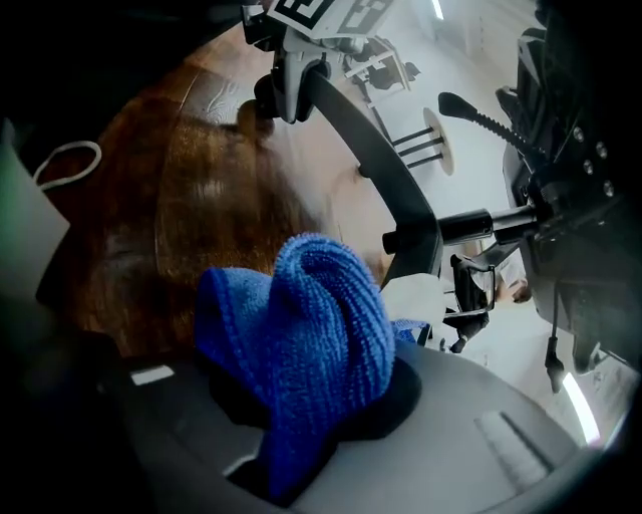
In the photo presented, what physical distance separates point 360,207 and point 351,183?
2.81 inches

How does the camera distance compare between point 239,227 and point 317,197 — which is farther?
point 317,197

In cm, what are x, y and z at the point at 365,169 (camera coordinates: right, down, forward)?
(6.6, -11.6, 18.9)

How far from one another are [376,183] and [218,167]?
198 millimetres

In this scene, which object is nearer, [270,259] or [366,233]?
[270,259]

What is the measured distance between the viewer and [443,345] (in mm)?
1675

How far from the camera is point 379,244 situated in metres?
0.47

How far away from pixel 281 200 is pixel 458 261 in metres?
1.43

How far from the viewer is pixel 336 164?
0.34 meters

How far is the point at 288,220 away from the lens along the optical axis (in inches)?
7.61

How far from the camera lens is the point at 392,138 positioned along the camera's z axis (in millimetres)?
2028

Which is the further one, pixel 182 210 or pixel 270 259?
pixel 270 259

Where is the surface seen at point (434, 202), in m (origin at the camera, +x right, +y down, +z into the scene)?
(1.831, -0.804, 1.968)

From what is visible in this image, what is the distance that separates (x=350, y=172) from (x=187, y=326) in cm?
47.9

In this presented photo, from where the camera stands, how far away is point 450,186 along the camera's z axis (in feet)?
5.74

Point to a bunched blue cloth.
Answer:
(301,331)

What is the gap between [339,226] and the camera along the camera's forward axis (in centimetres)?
29.4

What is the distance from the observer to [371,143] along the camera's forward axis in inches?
6.36
